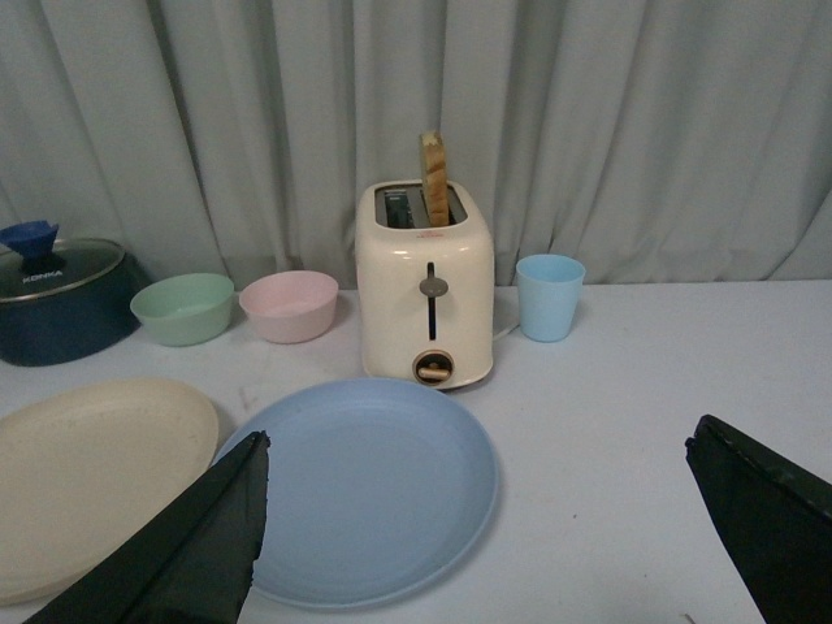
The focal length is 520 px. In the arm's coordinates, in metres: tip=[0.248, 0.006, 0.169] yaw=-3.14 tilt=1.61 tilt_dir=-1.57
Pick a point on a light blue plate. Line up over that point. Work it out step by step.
Light blue plate: pixel (369, 488)
Spot straight below the gripper: below the picture
Offset right in the picture ≈ -0.056 m
Offset up in the picture ≈ 0.235 m
Picture right, in the arm's axes = (cos(yaw), sin(yaw)) = (cos(-3.14), sin(-3.14)) = (-1.000, -0.002)
Picture up, in the arm's axes = (-sin(yaw), cos(yaw)) = (0.002, -1.000)
Move = offset right × picture right + offset up × picture up = -0.056 × (-1.000, -0.002) + 0.235 × (0.002, -1.000) = (0.056, -0.235) m
Goal = tip + move = (0.248, 0.006) + (0.056, -0.235) = (0.304, -0.229) m
Length of the move = √(0.056² + (-0.235)²) = 0.242 m
Already lined up (within 0.02 m)? 0.242 ≥ 0.02, so no
